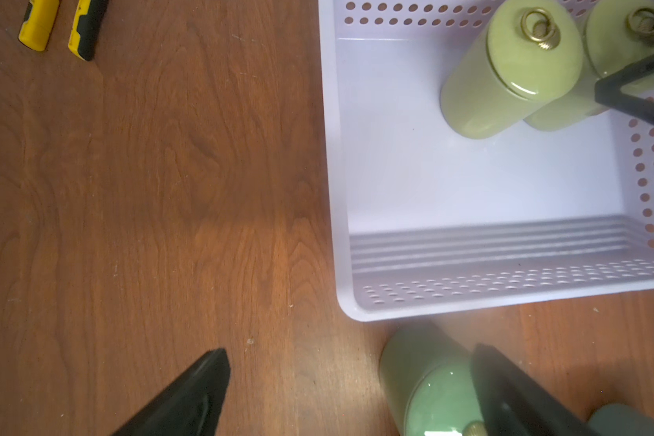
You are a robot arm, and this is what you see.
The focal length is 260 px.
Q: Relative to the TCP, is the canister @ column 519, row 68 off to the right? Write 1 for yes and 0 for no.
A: 1
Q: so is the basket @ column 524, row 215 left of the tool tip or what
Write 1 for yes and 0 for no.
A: 0
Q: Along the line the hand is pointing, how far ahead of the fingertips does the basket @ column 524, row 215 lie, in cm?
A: 18.1 centimetres
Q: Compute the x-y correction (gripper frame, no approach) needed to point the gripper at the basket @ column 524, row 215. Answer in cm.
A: 18.1 centimetres to the right; 4.7 centimetres down
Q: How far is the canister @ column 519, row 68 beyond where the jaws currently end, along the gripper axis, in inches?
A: 6.1 inches
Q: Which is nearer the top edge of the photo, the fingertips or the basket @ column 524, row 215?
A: the basket @ column 524, row 215
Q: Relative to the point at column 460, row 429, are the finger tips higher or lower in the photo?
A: higher
